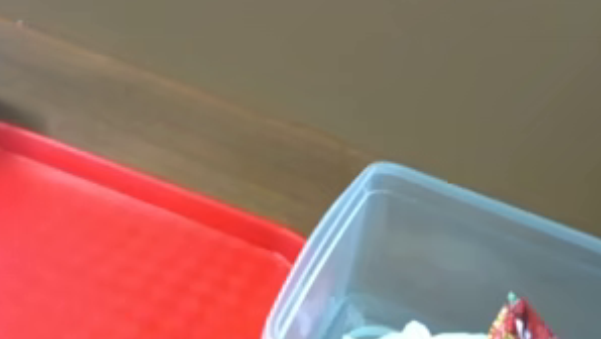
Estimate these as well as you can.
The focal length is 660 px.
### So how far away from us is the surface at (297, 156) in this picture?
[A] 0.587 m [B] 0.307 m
[A]

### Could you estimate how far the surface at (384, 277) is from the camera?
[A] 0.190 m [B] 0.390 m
[B]

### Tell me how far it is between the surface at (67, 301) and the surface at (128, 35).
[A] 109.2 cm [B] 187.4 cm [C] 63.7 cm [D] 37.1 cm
[D]

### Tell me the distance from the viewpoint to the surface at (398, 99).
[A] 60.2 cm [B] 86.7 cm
[A]

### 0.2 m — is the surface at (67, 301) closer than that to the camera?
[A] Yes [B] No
[B]

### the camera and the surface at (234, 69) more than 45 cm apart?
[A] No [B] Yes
[B]

